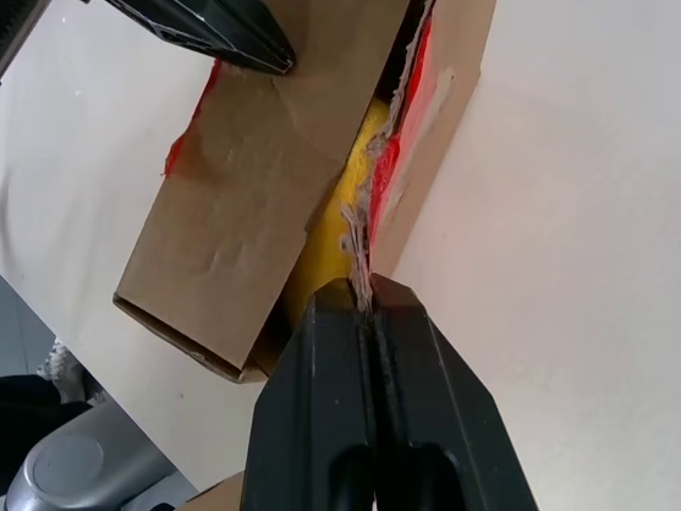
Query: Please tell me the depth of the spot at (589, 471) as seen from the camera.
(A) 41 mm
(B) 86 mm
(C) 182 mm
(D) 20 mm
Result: C
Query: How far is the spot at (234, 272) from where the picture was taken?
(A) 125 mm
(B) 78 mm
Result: A
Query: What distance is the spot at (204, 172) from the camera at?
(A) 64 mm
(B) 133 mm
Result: B
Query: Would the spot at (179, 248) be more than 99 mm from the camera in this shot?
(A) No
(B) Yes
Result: B
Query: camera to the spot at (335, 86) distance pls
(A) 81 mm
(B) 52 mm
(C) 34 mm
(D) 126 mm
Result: D
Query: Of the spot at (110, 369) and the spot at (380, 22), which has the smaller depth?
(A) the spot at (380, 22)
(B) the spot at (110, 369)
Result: A
